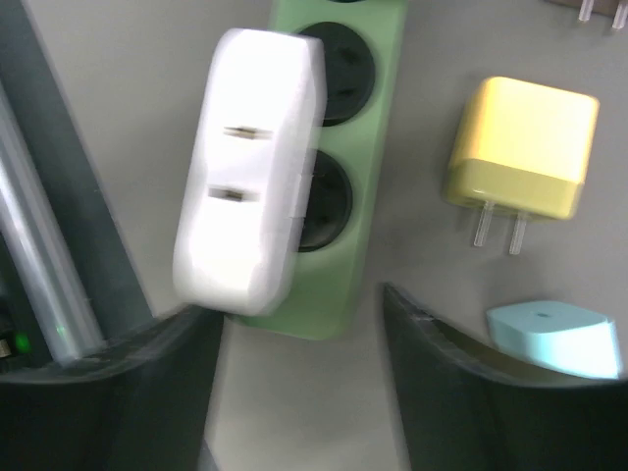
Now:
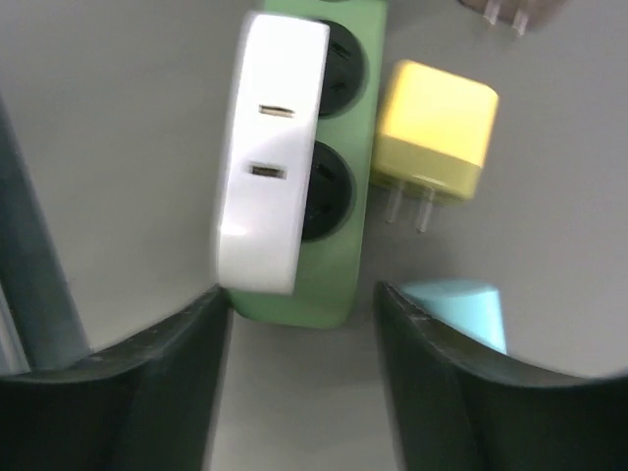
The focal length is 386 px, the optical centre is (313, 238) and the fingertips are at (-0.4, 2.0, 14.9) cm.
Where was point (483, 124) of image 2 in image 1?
[581, 137]
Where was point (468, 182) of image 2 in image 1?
[566, 201]
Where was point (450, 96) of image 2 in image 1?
[543, 110]
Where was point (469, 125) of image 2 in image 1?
[565, 139]
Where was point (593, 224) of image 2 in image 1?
out of view
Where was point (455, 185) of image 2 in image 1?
[551, 206]
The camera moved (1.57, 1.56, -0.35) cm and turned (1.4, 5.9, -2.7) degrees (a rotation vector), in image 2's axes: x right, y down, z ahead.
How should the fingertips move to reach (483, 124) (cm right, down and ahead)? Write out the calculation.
In image 1: (581, 137)
Lens distortion: small
With the camera's turn undone = (581, 137) rotated by (-1.4, -5.9, 2.7) degrees = (528, 164)
Shift in x = 528 - 483 = 45 px
Pixels from centre = 528 - 313 = 215 px
Depth = (focal length * move right - pixels from centre * move ahead) / shift = (386 * 1.57 - 215 * (-0.35)) / 45 = (606.02 - (-75.25)) / 45 = 681.27 / 45 = 15.1 cm
Right of the camera = (x - centre x) * depth / focal length = (483 - 313) * 15.1 / 386 = 6.7 cm
Down from the camera = (y - centre y) * depth / focal length = (124 - 238) * 15.1 / 386 = -4.5 cm
Offset = (right, down, depth) - fingertips = (6.7, -4.5, 15.1) - (-0.4, 2.0, 14.9) = (7.1, -6.5, 0.2) cm
Between the fingers? no
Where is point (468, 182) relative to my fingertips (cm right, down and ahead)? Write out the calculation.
In image 1: (566, 201)
Lens distortion: small
With the camera's turn undone = (566, 201) rotated by (-1.4, -5.9, 2.7) degrees = (513, 223)
Shift in x = 513 - 468 = 45 px
Pixels from centre = 513 - 313 = 200 px
Depth = (focal length * move right - pixels from centre * move ahead) / shift = (386 * 1.57 - 200 * (-0.35)) / 45 = (606.02 - (-70)) / 45 = 676.02 / 45 = 15.0 cm
Right of the camera = (x - centre x) * depth / focal length = (468 - 313) * 15.0 / 386 = 6.0 cm
Down from the camera = (y - centre y) * depth / focal length = (182 - 238) * 15.0 / 386 = -2.2 cm
Offset = (right, down, depth) - fingertips = (6.0, -2.2, 15.0) - (-0.4, 2.0, 14.9) = (6.4, -4.2, 0.1) cm
Between the fingers? no
